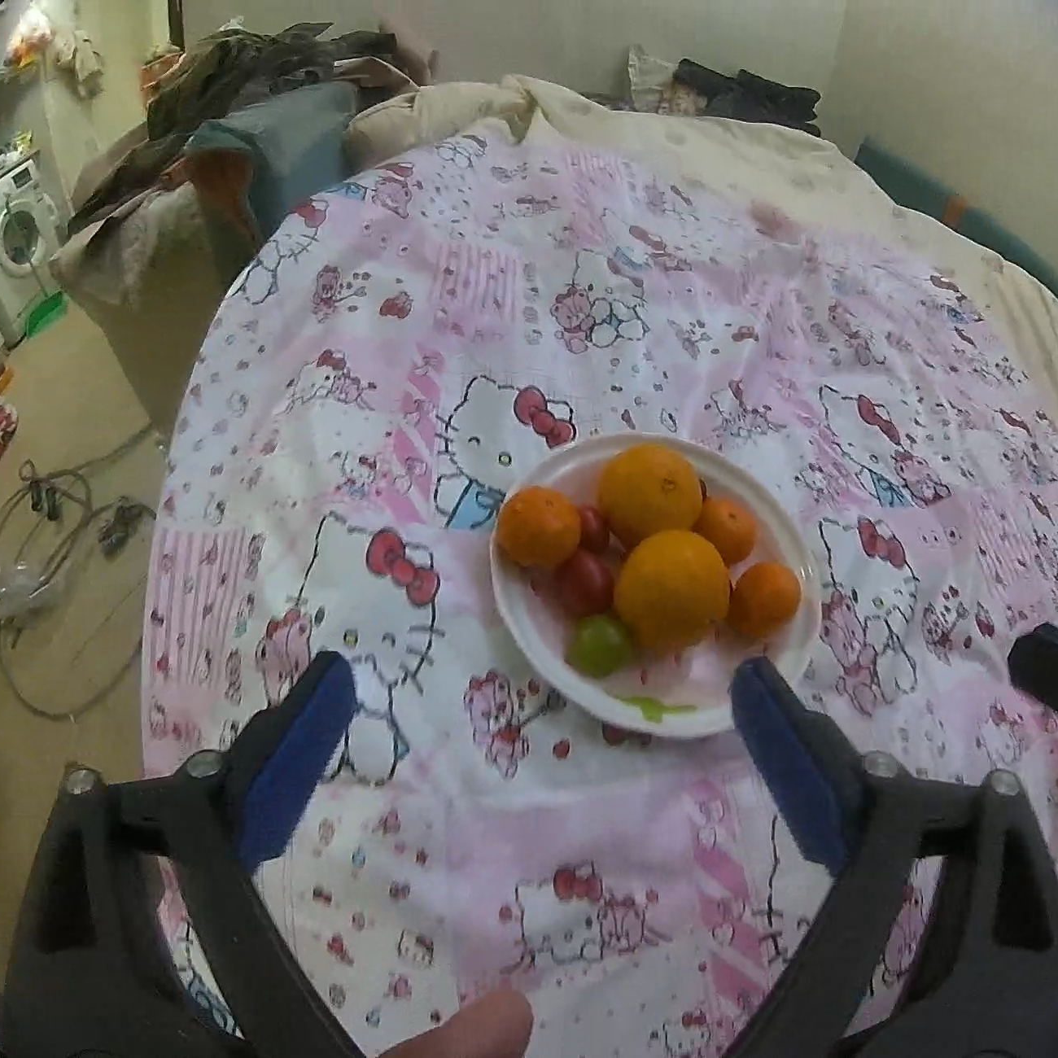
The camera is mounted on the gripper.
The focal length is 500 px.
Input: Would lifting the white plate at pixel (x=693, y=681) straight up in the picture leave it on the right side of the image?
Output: Yes.
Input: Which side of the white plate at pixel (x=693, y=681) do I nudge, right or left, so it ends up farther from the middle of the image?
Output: Left.
